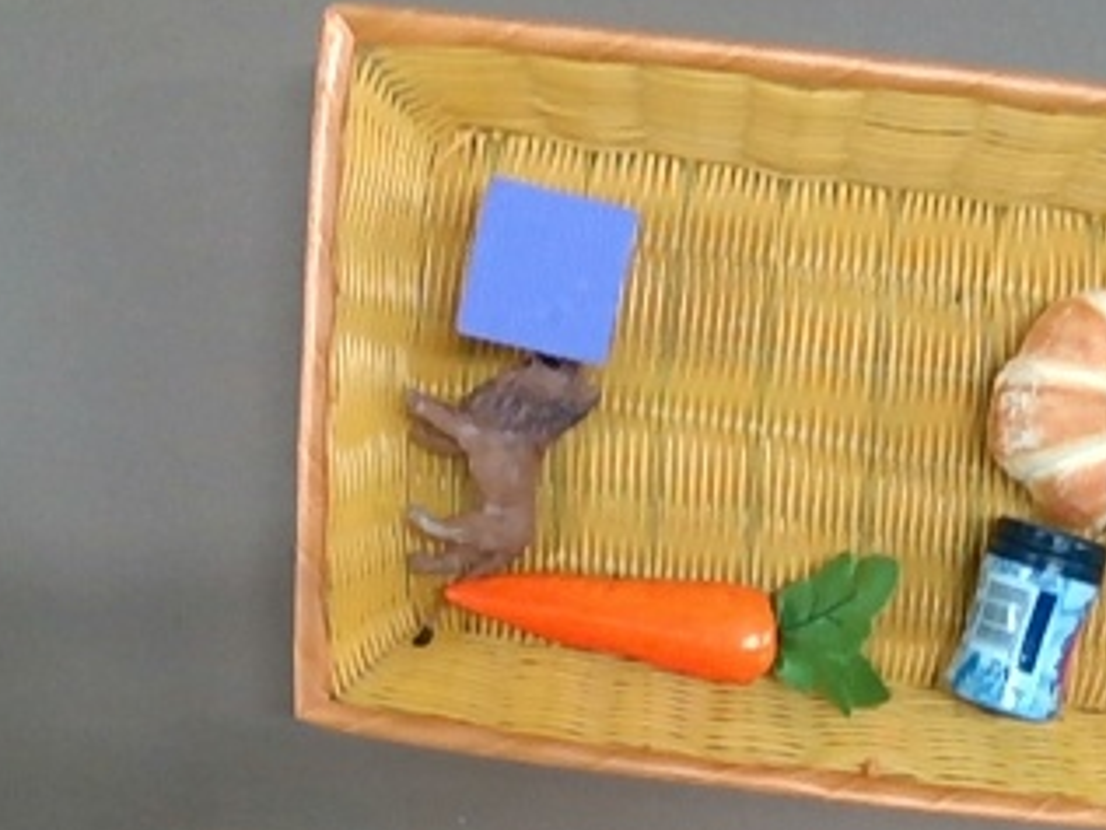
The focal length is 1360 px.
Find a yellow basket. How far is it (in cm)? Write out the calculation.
Location: (862, 222)
Edges: (760, 787), (839, 56)
Size in pixels = sqrt((839 - 760)^2 + (787 - 56)^2) = 735 px
Actual size: about 28.5 cm
Depth = focal length * actual size / size in pixels = 1360 * 28.5 / 735 = 52.7 cm
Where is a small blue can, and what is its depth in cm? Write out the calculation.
Location: (1041, 579)
Edges: (996, 709), (1056, 529)
Size in pixels = sqrt((1056 - 996)^2 + (709 - 529)^2) = 190 px
Actual size: about 7.7 cm
Depth = focal length * actual size / size in pixels = 1360 * 7.7 / 190 = 55.1 cm
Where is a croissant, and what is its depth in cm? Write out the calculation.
Location: (1072, 443)
Edges: (1088, 295), (1093, 530)
Size in pixels = sqrt((1093 - 1088)^2 + (530 - 295)^2) = 235 px
Actual size: about 9.5 cm
Depth = focal length * actual size / size in pixels = 1360 * 9.5 / 235 = 55.0 cm
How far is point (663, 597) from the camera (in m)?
0.578
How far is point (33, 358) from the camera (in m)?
0.600
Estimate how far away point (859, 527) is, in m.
0.592
